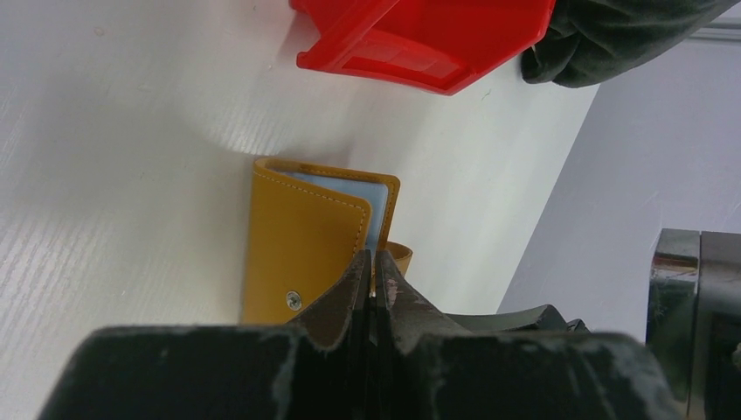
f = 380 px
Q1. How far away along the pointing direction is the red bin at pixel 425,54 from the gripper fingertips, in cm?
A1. 9.8 centimeters.

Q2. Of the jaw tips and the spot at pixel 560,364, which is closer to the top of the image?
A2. The jaw tips.

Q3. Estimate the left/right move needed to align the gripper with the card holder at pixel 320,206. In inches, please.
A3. Left by 0.9 inches.

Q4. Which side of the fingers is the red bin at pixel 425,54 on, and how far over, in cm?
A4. Right by 2.7 centimeters.

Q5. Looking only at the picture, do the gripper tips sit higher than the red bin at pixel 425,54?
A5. No.

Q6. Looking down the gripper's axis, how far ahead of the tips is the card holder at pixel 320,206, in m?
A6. 0.023 meters.

